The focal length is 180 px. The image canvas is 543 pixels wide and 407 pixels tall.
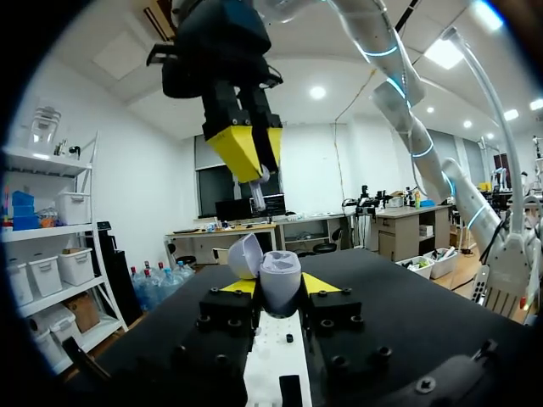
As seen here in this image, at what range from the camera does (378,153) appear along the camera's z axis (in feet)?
8.984

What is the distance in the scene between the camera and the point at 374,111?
2.557 metres

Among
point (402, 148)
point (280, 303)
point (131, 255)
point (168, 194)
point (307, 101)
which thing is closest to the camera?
point (280, 303)

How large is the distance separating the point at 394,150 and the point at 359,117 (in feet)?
3.004

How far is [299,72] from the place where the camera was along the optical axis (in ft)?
5.333

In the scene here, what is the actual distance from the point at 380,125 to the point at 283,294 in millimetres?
3625

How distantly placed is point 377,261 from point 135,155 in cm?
270.7

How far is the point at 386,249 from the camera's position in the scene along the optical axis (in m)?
1.691

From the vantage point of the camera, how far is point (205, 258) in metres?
2.926

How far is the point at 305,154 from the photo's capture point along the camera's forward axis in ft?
9.969

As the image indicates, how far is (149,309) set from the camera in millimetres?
1272

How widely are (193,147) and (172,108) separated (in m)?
1.198

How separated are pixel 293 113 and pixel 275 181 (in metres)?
1.225

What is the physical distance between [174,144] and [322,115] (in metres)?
2.751

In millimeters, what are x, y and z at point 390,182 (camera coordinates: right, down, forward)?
(1974, -433, 2722)

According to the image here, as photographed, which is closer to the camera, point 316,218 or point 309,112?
point 316,218

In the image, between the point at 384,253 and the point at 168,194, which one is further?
the point at 168,194

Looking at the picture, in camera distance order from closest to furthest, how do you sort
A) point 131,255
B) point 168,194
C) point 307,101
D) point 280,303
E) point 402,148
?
point 280,303, point 131,255, point 307,101, point 168,194, point 402,148

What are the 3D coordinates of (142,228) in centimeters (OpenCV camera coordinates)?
(-180.3, 28.4, 184.2)

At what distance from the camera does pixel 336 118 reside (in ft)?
9.525

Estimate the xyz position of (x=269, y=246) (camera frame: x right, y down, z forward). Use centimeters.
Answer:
(-15.1, 57.6, 257.4)

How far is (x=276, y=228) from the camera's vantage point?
2662mm

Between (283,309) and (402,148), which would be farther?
(402,148)
